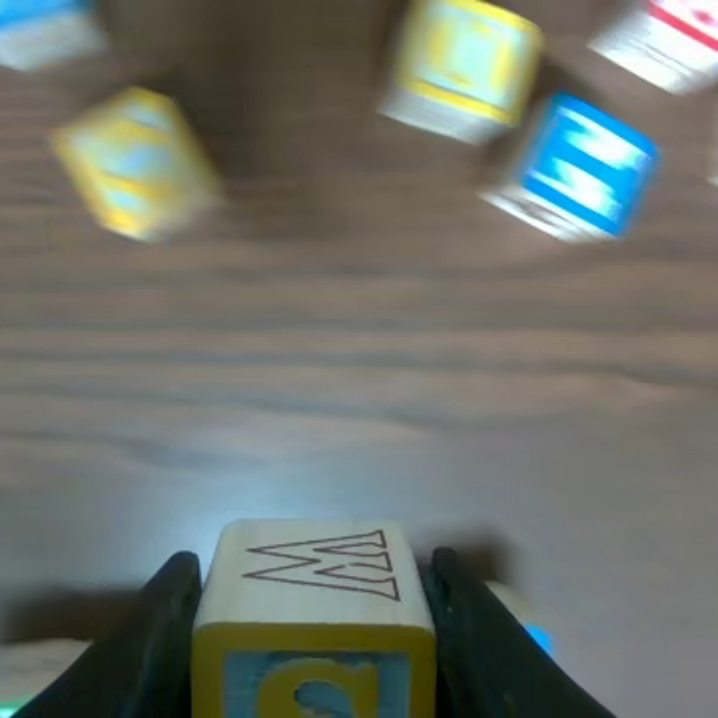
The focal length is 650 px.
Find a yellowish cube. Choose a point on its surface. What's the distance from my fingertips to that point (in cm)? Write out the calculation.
Where the fingertips would meet: at (295, 589), depth ≈ 9.5 cm
Yellowish cube: at (130, 152), depth ≈ 17.6 cm
Ahead = object depth - fingertip depth = 17.6 - 9.5 = 8.1 cm
Right of the fingertips ≈ -4.6 cm
Down from the fingertips ≈ -9.0 cm
Distance = √(ahead² + right² + down²) = √(8.1² + (-4.6)² + (-9.0)²) = 13.0 cm
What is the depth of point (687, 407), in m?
0.235
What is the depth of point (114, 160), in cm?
17.5
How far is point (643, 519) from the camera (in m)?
0.239
